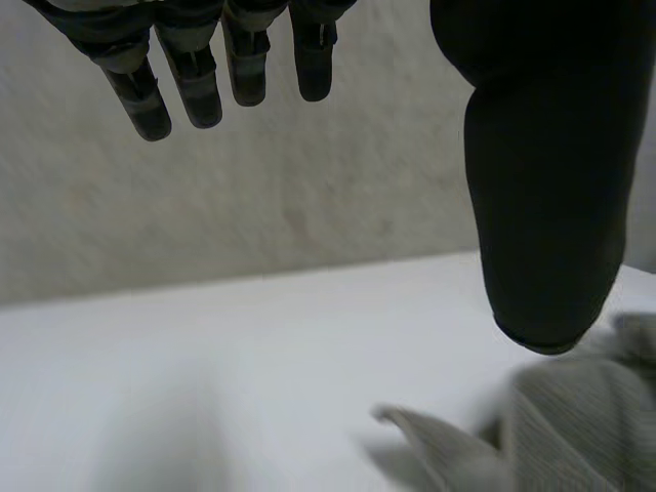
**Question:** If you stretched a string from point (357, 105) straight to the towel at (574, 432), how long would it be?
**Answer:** ~57.5 centimeters.

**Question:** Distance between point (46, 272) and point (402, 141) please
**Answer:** ~63.2 centimeters.

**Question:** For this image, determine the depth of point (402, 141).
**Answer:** ~75.0 centimeters.

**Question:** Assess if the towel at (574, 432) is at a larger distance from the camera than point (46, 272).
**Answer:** No.

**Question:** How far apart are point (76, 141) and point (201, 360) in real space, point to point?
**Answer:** ~37.1 centimeters.

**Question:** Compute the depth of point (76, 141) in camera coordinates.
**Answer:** ~57.8 centimeters.

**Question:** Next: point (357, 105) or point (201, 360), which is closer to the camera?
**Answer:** Point (201, 360).

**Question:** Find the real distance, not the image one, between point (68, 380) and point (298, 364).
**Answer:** ~25.4 centimeters.

